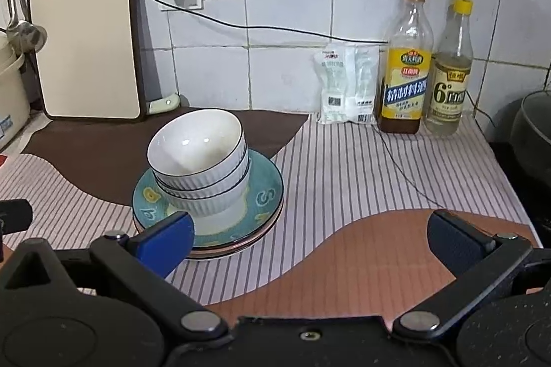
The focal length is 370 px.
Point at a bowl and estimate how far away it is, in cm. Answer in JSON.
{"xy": [197, 148], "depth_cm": 45.0}
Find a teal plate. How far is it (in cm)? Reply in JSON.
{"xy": [256, 211], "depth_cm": 46.5}
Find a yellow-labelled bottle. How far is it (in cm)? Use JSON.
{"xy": [452, 60], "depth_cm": 59.9}
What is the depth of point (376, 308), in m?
0.375
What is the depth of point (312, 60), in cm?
67.7
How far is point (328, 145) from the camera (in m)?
0.634
